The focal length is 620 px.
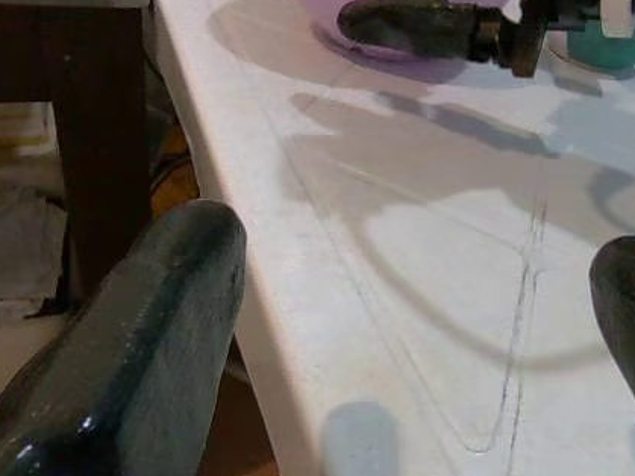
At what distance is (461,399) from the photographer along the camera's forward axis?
161 mm

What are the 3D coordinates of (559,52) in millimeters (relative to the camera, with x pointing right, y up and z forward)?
(159, 122, 384)

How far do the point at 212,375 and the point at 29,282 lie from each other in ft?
2.679

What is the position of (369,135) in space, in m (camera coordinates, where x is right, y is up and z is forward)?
(0.023, 0.045, 0.270)

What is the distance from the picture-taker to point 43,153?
3.224 ft

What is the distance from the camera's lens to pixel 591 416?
16.0 centimetres

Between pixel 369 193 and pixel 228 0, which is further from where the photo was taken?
pixel 228 0

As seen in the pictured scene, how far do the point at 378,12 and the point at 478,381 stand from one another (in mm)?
172

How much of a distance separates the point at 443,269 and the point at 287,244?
52 mm

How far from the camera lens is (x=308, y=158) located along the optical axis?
24.8cm

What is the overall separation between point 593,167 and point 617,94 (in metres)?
0.105

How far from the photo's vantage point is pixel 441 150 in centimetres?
26.7

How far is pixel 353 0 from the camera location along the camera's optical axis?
280 millimetres

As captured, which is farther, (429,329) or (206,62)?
(206,62)

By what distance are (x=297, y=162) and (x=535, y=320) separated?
0.110 meters

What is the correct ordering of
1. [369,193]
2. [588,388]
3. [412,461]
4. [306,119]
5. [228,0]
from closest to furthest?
[412,461]
[588,388]
[369,193]
[306,119]
[228,0]

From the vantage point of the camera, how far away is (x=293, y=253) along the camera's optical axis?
201 millimetres

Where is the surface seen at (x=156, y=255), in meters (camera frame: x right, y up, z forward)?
(-0.020, -0.002, 0.082)

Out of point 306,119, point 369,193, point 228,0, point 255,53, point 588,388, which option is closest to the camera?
point 588,388

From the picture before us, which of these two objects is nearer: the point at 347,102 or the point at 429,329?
the point at 429,329

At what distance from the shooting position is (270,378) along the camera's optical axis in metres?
0.182

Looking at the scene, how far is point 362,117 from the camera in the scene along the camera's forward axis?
0.926ft

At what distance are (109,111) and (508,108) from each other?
0.282 metres
